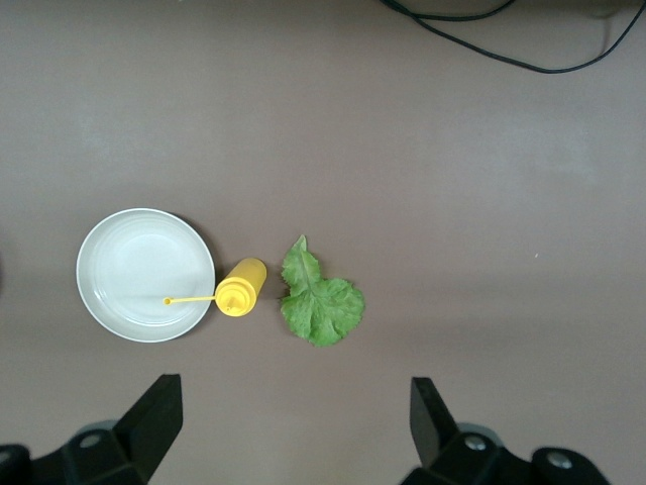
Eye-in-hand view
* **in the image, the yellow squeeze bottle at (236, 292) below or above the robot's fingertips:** above
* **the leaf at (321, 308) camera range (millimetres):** 590
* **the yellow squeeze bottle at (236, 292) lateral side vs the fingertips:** left
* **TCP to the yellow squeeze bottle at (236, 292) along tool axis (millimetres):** 279
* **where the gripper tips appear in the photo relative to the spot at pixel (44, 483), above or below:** above
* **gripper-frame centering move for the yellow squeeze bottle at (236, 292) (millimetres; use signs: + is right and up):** (-87, -27)
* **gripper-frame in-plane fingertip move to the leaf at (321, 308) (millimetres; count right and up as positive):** (9, -86)
